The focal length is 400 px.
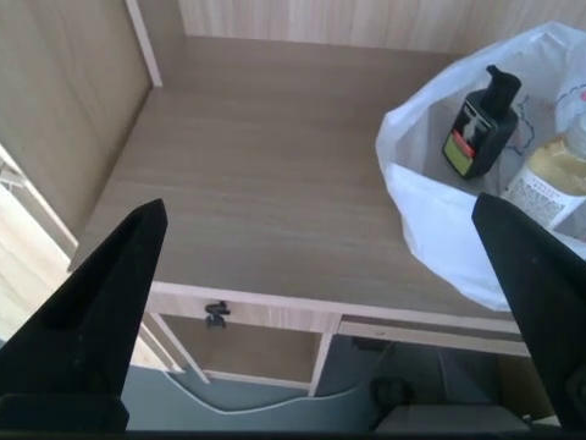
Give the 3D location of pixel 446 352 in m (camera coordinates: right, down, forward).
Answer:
(0.418, 0.364, 1.118)

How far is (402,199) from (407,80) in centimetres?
34.1

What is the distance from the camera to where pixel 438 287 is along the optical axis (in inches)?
17.75

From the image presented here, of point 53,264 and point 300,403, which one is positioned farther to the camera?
point 300,403

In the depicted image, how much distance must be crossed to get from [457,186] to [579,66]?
18.5 centimetres

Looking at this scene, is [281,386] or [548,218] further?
[281,386]

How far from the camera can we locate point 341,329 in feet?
1.814

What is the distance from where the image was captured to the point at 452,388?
41.82 inches

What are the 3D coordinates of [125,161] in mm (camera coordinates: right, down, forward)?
(-229, -78, 543)

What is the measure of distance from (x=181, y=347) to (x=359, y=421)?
1.681 ft

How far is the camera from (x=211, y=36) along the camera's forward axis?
2.325 feet

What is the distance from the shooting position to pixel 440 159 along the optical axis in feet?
1.804

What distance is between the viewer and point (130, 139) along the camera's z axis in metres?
0.566

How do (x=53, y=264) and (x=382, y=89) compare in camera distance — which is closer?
(x=53, y=264)

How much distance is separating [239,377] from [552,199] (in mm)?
798

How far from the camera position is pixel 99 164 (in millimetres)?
535

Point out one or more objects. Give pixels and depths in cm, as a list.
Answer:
- black plastic bottle (486,122): 47.1 cm

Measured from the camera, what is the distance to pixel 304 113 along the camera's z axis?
0.611 metres
